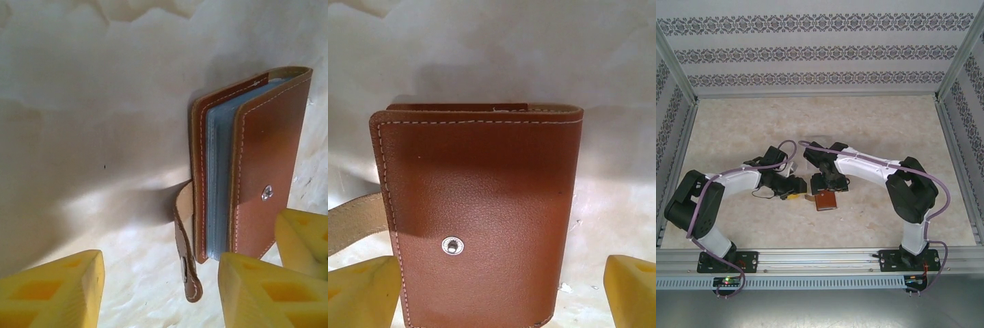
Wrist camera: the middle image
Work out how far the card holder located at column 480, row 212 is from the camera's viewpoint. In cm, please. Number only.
10.1

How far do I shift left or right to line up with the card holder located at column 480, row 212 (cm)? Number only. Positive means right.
-0.8

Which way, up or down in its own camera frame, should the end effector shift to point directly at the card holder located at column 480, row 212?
up

